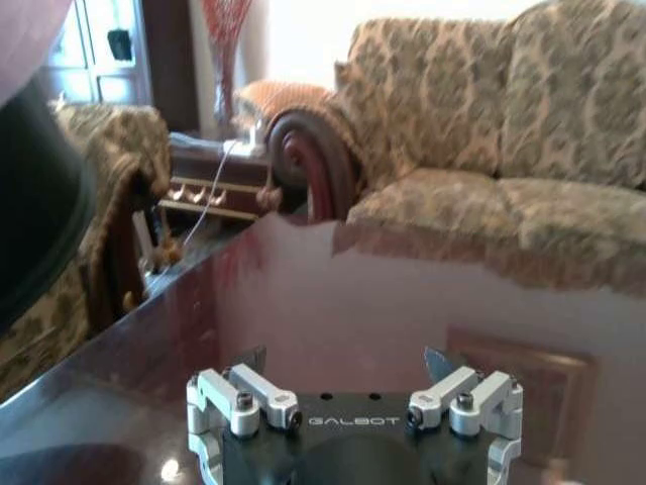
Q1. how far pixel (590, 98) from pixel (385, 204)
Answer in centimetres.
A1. about 94.9 cm

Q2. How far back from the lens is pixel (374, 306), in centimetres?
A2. about 43.8 cm

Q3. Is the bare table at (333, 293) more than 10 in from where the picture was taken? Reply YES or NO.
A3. YES

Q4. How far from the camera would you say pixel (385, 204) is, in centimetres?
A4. about 106.8 cm

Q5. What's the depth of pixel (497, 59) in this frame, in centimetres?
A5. about 140.7 cm

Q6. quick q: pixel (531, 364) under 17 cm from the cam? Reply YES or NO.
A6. NO

